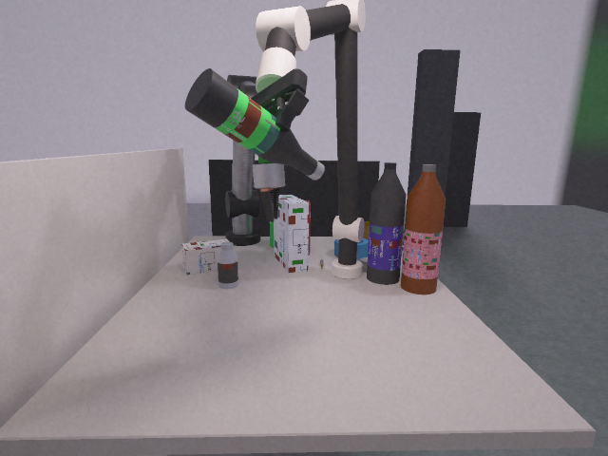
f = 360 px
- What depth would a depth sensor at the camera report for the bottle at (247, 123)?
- 18.9 inches
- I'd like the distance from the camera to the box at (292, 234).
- 39.5 inches
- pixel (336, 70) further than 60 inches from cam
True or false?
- False
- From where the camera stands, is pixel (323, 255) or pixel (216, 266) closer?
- Pixel (216, 266)
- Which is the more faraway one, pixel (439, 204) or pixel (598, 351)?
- Pixel (598, 351)
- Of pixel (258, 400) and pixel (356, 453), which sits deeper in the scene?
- Pixel (356, 453)
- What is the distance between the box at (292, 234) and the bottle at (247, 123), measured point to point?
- 21.5 inches
